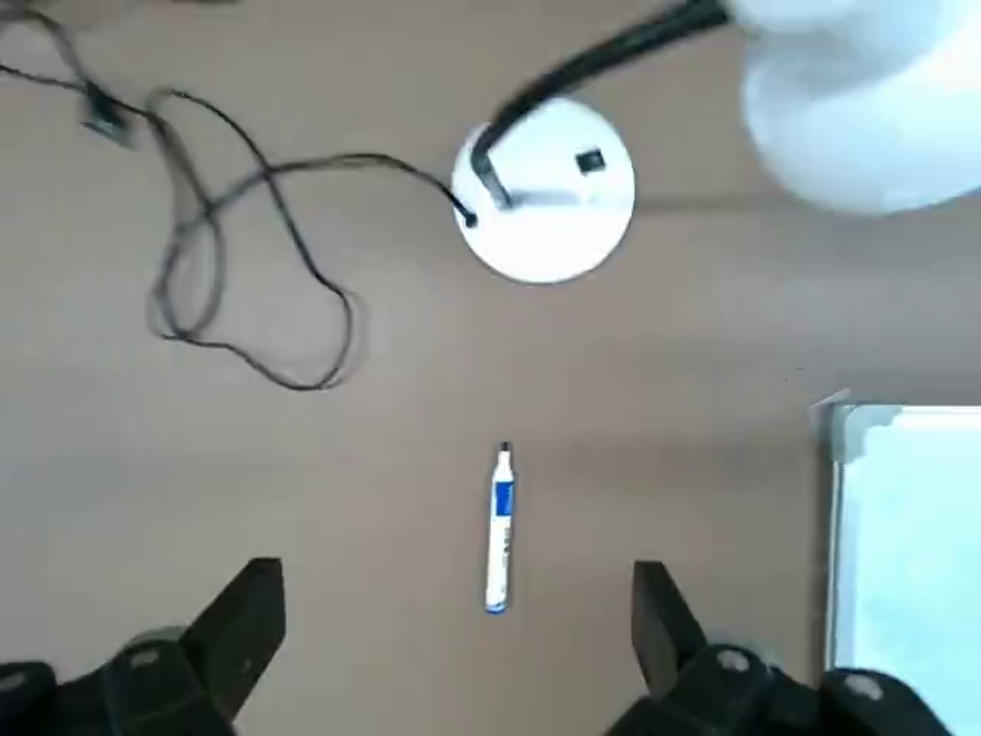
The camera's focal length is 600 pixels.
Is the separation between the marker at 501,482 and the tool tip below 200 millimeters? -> No.
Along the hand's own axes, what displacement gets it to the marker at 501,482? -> 10 millimeters to the right, 72 millimeters down, 308 millimeters forward.
